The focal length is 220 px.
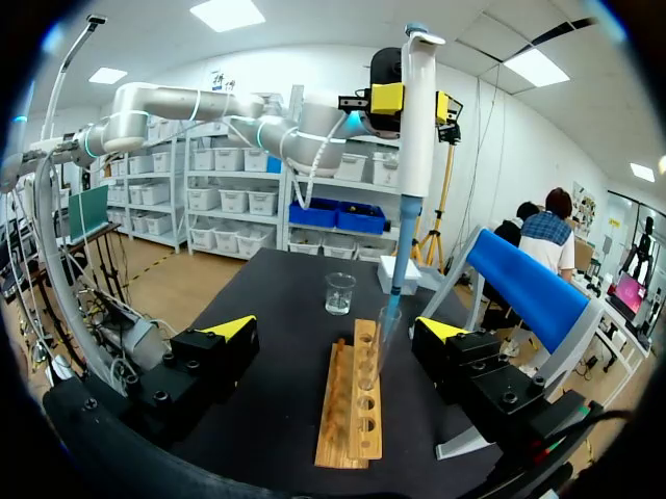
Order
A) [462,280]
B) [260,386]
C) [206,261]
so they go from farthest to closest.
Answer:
[462,280], [206,261], [260,386]

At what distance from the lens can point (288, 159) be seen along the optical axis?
39.9 cm

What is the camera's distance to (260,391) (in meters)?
0.277

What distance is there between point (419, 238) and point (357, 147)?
1.243 metres

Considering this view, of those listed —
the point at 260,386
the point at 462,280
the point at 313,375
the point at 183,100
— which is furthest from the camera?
the point at 462,280

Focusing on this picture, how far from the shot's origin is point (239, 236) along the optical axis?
6.595ft

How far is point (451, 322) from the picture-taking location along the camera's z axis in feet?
1.613

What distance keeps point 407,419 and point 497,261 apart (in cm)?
28.4

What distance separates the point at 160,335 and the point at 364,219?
1.850 meters

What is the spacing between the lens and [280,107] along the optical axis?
71.18 inches

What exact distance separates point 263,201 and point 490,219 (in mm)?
2705

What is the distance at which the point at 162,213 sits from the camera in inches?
91.12

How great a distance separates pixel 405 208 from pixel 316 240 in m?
2.064

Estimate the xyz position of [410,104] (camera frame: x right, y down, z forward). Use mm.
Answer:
(51, -98, 126)

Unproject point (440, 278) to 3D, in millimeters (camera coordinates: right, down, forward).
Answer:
(334, 111, 653)

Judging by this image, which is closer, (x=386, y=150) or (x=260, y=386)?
(x=260, y=386)

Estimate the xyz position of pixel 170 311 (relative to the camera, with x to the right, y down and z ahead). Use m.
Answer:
(-1.308, 0.527, 1.288)

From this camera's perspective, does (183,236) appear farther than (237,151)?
Yes

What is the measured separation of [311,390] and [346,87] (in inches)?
101.48

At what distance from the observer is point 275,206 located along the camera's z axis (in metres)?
2.086

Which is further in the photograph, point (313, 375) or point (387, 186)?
point (387, 186)

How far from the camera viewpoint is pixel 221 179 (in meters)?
2.308

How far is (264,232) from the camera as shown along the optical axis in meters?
2.182
